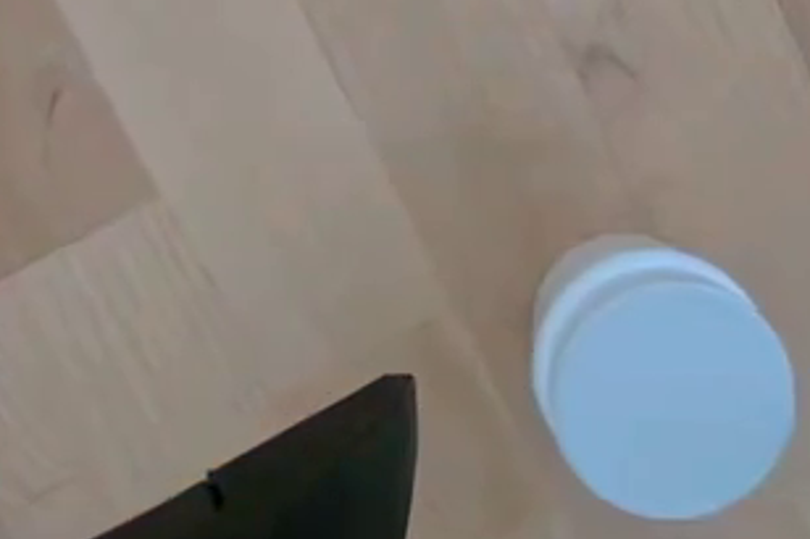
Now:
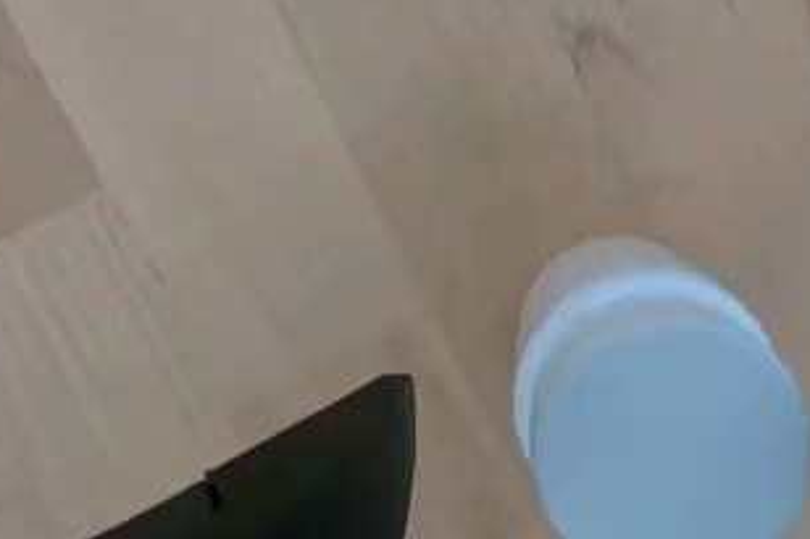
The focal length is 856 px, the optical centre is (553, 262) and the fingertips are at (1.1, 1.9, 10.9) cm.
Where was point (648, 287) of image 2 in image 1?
[646, 264]
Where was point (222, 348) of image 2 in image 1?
[265, 342]
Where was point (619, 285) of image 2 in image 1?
[619, 265]
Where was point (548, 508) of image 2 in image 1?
[569, 472]
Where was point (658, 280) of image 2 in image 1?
[657, 258]
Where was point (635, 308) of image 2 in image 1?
[635, 283]
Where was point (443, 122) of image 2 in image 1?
[463, 133]
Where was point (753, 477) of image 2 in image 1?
[745, 417]
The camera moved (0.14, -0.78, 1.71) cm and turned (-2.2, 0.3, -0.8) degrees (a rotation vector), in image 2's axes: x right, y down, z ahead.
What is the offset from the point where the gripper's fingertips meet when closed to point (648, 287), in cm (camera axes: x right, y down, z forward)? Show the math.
In image 1: (646, 264)
Lens distortion: small
With the camera's turn undone = (646, 264) rotated by (2.2, -0.3, 0.8) degrees = (642, 232)
Disparity in y = 232 - 287 = -55 px
Pixels from centre = 232 - 262 = -30 px
Depth = (focal length × move down - pixels from centre × move ahead) / disparity = (856 × (-0.78) - (-30) × 1.71) / (-55) = (-667.68 - (-51.3)) / (-55) = -616.38 / (-55) = 11.2 cm
Right of the camera = (x - centre x) × depth / focal length = (648 - 553) × 11.2 / 856 = 1.2 cm
Down from the camera = (y - centre y) × depth / focal length = (287 - 262) × 11.2 / 856 = 0.3 cm
From the fingertips = (right, down, depth) - fingertips = (1.2, 0.3, 11.2) - (1.1, 1.9, 10.9) = (0.1, -1.6, 0.3) cm
Is that point where the fingertips would close? maybe
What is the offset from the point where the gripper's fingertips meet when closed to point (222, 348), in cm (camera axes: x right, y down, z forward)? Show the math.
In image 1: (265, 342)
Lens distortion: small
With the camera's turn undone = (265, 342) rotated by (2.2, -0.3, 0.8) degrees = (260, 305)
Disparity in y = 305 - 348 = -43 px
Pixels from centre = 305 - 262 = 43 px
Depth = (focal length × move down - pixels from centre × move ahead) / disparity = (856 × (-0.78) - 43 × 1.71) / (-43) = (-667.68 - 73.53) / (-43) = -741.21 / (-43) = 17.2 cm
Right of the camera = (x - centre x) × depth / focal length = (222 - 553) × 17.2 / 856 = -6.7 cm
Down from the camera = (y - centre y) × depth / focal length = (348 - 262) × 17.2 / 856 = 1.7 cm
From the fingertips = (right, down, depth) - fingertips = (-6.7, 1.7, 17.2) - (1.1, 1.9, 10.9) = (-7.8, -0.2, 6.3) cm
Is that point where the fingertips would close? no
